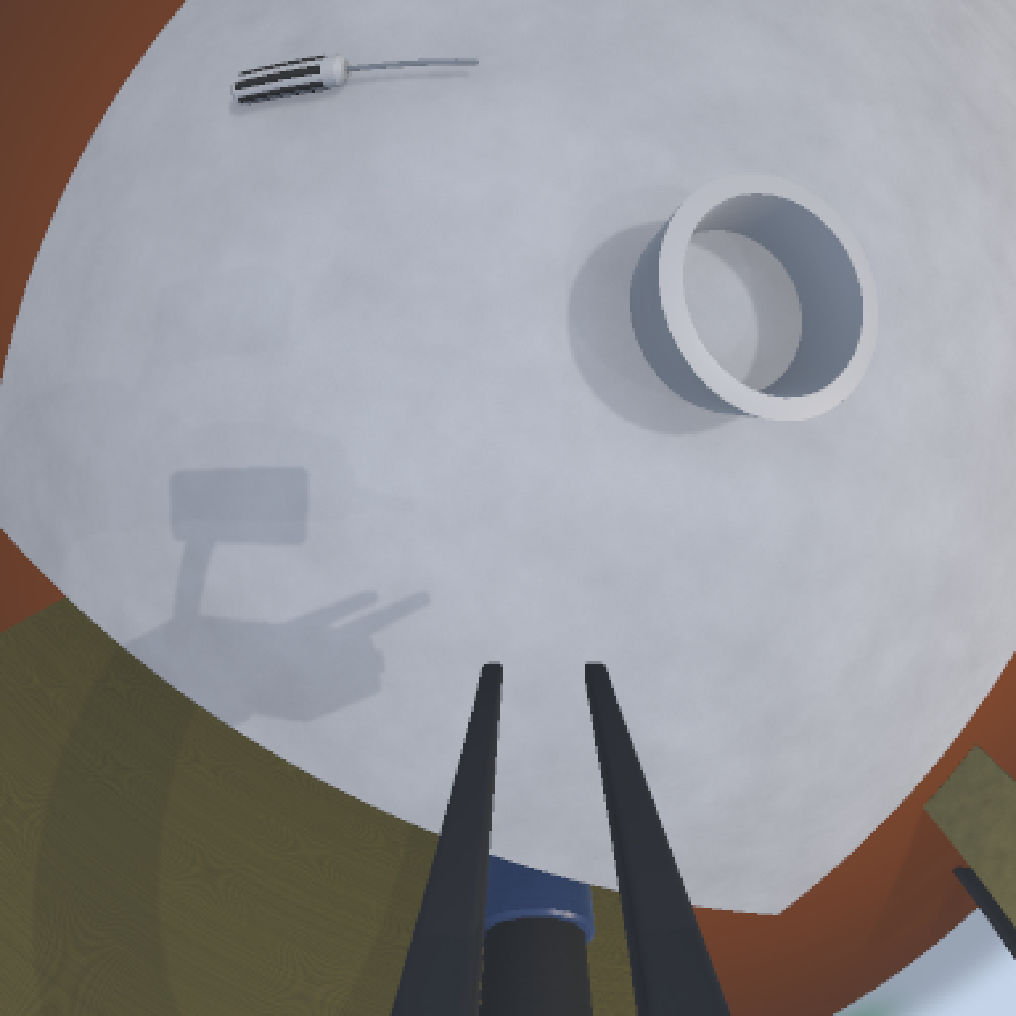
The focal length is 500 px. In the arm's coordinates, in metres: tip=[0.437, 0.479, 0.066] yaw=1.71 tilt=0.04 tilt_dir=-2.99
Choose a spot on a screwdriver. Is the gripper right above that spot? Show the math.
Screwdriver: at (310, 75)
Spot straight below the gripper: (535, 542)
Gap right in the picture ≈ -0.101 m
Gap up in the picture ≈ 0.225 m
Picture right, in the arm's axes = (cos(yaw), sin(yaw)) = (cos(1.71), sin(1.71)) = (-0.139, 0.990)
Picture up, in the arm's axes = (-sin(yaw), cos(yaw)) = (-0.990, -0.139)
Move = gap right × picture right + gap up × picture up = -0.101 × (-0.139, 0.990) + 0.225 × (-0.990, -0.139) = (-0.209, -0.131) m
New position = tip + move = (0.437, 0.479) + (-0.209, -0.131) = (0.228, 0.348) m
Distance to move = √((-0.209)² + (-0.131)²) = 0.247 m
Lined up (within 0.02 m)? 0.247 ≥ 0.02, so no
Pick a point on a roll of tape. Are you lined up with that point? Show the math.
Roll of tape: at (813, 276)
Spot straight below the gripper: (535, 542)
Gap right in the picture ≈ 0.120 m
Gap up in the picture ≈ 0.121 m
Picture right, in the arm's axes = (cos(yaw), sin(yaw)) = (cos(1.71), sin(1.71)) = (-0.139, 0.990)
Picture up, in the arm's axes = (-sin(yaw), cos(yaw)) = (-0.990, -0.139)
Move = gap right × picture right + gap up × picture up = 0.120 × (-0.139, 0.990) + 0.121 × (-0.990, -0.139) = (-0.136, 0.102) m
New position = tip + move = (0.437, 0.479) + (-0.136, 0.102) = (0.301, 0.581) m
Distance to move = √((-0.136)² + 0.102²) = 0.170 m
Lined up (within 0.02 m)? 0.170 ≥ 0.02, so no
